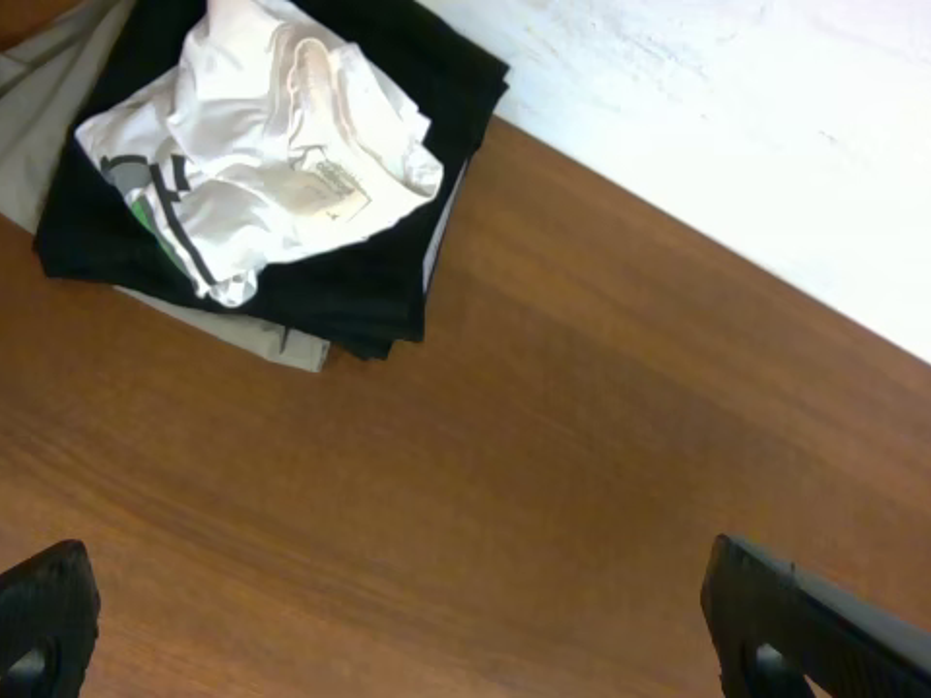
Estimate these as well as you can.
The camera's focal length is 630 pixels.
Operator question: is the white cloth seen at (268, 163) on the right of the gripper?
no
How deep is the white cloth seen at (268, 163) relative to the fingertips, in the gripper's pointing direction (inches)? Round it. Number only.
14
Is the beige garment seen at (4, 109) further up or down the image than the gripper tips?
up
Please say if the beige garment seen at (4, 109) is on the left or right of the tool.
left
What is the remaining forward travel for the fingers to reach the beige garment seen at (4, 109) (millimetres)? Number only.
362
